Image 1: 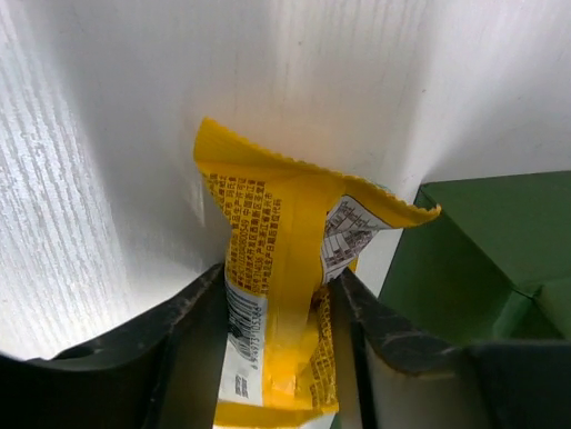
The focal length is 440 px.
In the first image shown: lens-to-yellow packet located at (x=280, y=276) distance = 0.12 m
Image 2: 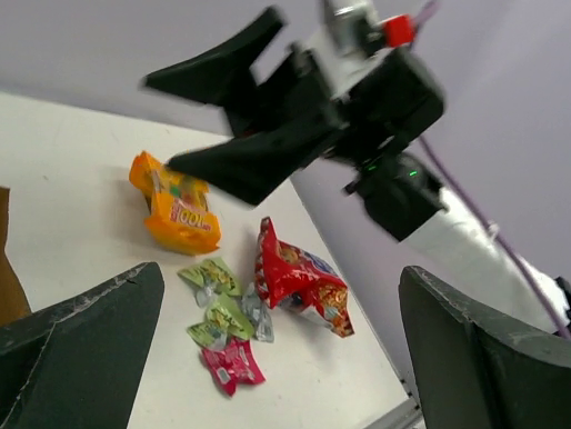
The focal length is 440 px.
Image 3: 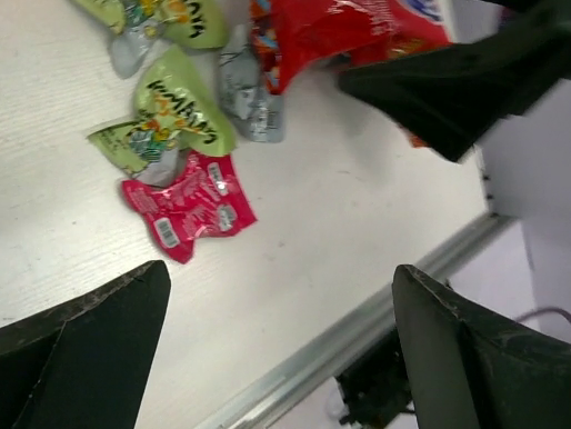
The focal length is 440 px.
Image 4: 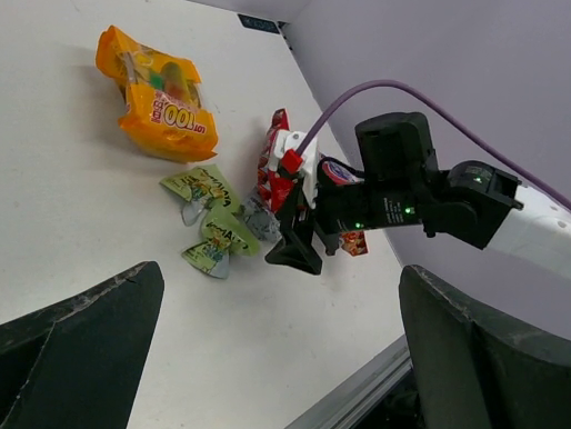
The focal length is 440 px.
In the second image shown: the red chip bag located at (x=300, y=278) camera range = 0.75 m
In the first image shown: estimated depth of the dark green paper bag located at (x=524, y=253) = 0.12 m
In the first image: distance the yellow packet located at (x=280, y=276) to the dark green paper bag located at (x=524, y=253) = 0.07 m
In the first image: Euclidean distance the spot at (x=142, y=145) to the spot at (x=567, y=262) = 0.12 m
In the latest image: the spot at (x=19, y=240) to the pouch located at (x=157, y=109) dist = 0.20 m
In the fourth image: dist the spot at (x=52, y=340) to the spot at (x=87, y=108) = 0.54 m
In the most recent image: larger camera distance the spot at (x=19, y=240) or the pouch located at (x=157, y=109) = the pouch located at (x=157, y=109)
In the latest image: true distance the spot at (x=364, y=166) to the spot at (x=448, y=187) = 0.09 m
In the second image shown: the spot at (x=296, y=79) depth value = 0.36 m
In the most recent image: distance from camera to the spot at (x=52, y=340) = 0.09 m
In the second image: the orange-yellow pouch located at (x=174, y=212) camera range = 0.66 m
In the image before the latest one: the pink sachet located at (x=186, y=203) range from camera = 0.34 m
